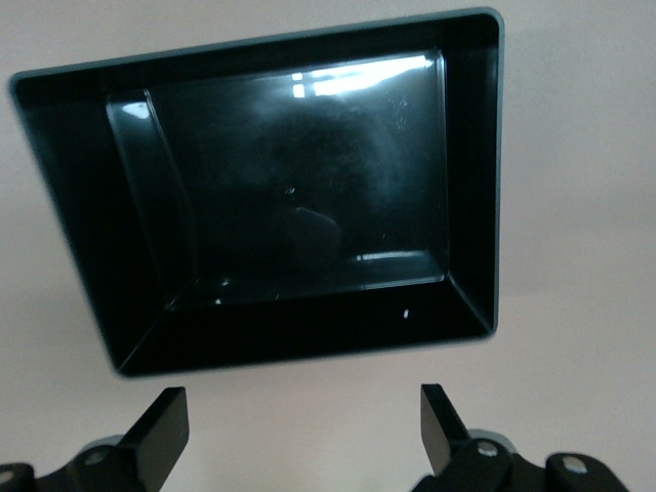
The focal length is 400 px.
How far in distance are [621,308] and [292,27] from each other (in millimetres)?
438

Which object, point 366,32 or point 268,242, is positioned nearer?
point 366,32

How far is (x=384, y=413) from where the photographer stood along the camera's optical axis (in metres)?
0.475

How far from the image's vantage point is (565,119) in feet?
1.171

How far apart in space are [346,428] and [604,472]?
1.408ft

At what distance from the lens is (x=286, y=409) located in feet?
1.555

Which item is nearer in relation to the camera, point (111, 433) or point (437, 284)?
point (437, 284)

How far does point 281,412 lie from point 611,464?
16.93 inches

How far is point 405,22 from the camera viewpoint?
251mm

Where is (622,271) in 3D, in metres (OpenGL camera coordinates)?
(0.304, -0.024, -0.409)

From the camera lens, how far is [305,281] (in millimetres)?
414

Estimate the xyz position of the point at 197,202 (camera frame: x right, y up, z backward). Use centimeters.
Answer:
(-12.9, 4.4, -38.5)

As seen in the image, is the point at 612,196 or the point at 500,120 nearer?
the point at 500,120

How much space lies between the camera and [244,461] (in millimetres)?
504

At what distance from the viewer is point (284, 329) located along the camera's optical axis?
37.3 cm

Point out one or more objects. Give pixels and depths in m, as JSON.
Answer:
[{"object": "box", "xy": [472, 165], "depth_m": 0.319}]

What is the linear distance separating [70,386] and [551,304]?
556mm

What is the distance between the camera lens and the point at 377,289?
413mm
